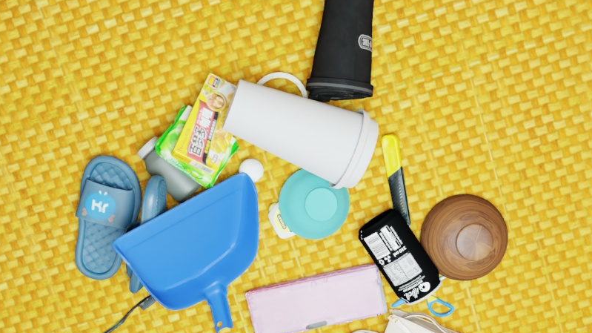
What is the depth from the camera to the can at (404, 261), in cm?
111.7
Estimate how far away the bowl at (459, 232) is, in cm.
111.8
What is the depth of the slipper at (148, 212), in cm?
108.9
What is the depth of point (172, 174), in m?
1.081
